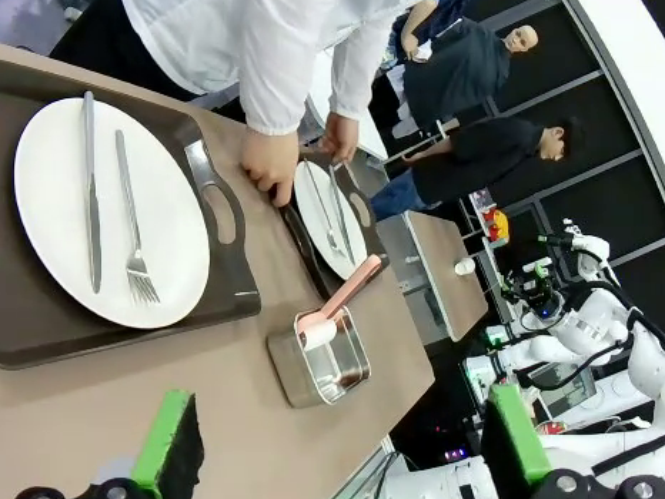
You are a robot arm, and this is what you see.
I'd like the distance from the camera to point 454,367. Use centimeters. The camera is 207.8 centimeters from point 454,367.
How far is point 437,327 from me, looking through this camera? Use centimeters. About 211.8 centimeters from the camera.
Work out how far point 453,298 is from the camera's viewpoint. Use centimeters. It's about 229.8 centimeters away.
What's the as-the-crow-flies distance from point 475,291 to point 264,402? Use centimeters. I'd say 240.3 centimeters.
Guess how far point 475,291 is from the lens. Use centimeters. I'd estimate 283.6 centimeters.
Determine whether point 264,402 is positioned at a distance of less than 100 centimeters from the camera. Yes
